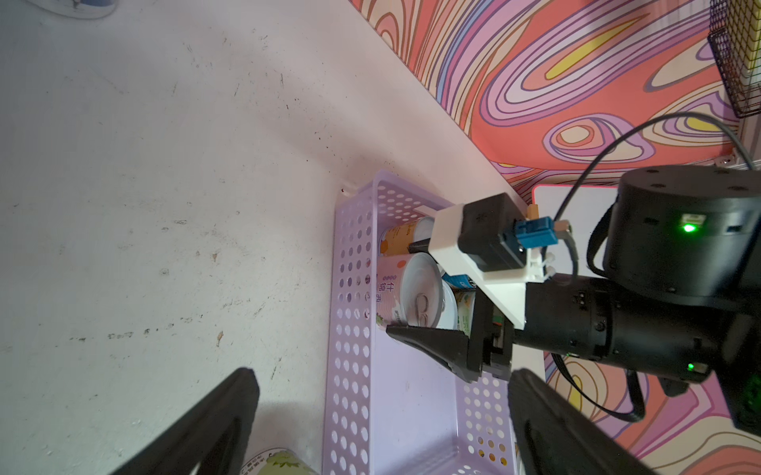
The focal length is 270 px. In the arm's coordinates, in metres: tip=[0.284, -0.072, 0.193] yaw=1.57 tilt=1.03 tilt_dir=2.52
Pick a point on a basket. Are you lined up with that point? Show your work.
Basket: pixel (408, 421)
Where the gripper would land if lowered vertically: (230, 350)
Error right in the picture ≈ 0.219 m
Error up in the picture ≈ -0.092 m
Picture right, in the arm's axes = (cos(yaw), sin(yaw)) = (cos(1.57), sin(1.57)) = (0.001, 1.000)
Picture up, in the arm's axes = (-sin(yaw), cos(yaw)) = (-1.000, 0.001)
Move = error right × picture right + error up × picture up = 0.219 × (0.001, 1.000) + (-0.092) × (-1.000, 0.001) = (0.092, 0.219) m
Goal = tip + move = (0.284, -0.072) + (0.092, 0.219) = (0.376, 0.147) m
Distance to move = √(0.092² + 0.219²) = 0.238 m
Lined up (within 0.02 m)? 0.238 ≥ 0.02, so no
